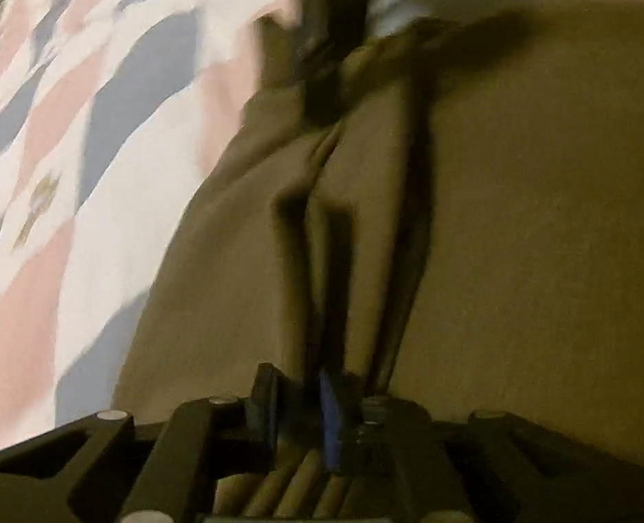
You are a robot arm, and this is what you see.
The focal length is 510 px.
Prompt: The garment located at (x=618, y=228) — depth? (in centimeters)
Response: 14 cm

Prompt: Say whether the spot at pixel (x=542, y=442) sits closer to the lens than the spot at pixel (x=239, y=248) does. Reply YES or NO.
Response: YES

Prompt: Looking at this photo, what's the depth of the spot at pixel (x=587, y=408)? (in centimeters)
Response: 12 cm

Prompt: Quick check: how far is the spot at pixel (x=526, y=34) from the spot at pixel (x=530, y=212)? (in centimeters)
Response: 8 cm

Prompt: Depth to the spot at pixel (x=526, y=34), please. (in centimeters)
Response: 18 cm

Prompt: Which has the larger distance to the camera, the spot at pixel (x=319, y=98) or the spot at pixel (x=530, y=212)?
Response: the spot at pixel (x=319, y=98)

